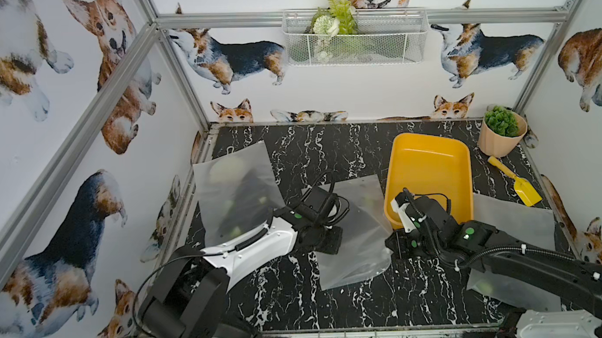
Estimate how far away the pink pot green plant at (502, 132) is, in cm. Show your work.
Real span ≈ 17.3 cm
Endpoints: (496, 157), (509, 107)
Apparent span = √((509 - 496)² + (157 - 107)²) = 52 px
Focal length ≈ 330 px
Distance from the camera = focal length · real span / apparent span = 330 · 17.3 / 52 = 109.8 cm
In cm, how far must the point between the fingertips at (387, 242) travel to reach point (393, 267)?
11.3
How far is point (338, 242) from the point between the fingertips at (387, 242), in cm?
12.9
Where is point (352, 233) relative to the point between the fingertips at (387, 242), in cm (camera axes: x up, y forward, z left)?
-0.2, 10.0, 8.5
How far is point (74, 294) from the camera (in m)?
0.653
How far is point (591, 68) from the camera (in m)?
0.903
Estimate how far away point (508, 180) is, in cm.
107.1
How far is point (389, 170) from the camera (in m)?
1.016
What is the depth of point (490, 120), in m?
1.072
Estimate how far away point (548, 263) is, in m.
0.498
